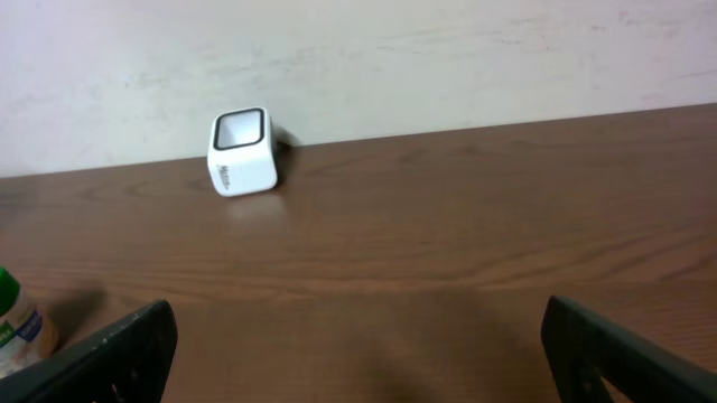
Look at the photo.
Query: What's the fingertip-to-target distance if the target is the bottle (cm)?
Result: 35.7cm
